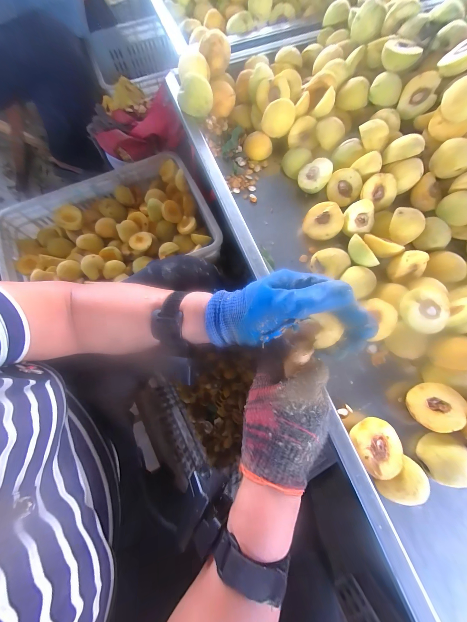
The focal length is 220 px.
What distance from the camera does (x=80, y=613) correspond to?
0.530ft

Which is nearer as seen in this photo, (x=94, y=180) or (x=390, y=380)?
(x=390, y=380)

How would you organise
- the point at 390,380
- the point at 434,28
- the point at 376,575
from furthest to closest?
the point at 376,575
the point at 434,28
the point at 390,380

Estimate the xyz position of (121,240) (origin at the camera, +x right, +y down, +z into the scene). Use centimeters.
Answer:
(-31.3, -19.7, 61.5)

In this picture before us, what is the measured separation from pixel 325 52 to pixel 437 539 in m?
0.843

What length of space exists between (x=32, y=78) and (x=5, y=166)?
1.796 feet

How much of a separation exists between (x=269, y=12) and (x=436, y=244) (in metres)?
0.687

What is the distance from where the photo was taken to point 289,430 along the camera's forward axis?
0.619 ft

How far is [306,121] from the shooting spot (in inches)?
16.42

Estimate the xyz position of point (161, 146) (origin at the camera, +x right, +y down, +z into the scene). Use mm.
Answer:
(-218, -495, 663)

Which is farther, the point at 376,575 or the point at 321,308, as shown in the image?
the point at 376,575

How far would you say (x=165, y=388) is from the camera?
1.930ft

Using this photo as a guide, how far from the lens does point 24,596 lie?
14.5cm

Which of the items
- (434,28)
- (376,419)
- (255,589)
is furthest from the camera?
(434,28)

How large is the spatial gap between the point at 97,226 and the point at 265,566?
0.748 meters

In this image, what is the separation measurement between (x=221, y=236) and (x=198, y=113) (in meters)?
0.235

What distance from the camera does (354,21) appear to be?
0.440 m

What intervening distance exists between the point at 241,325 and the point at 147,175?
65.8cm

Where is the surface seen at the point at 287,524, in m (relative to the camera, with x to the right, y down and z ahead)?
(0.046, 0.179, 0.184)

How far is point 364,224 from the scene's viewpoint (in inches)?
14.88

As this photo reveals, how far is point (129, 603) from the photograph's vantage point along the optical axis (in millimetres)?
221

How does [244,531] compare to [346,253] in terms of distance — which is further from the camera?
[346,253]

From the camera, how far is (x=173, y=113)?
59.9 centimetres
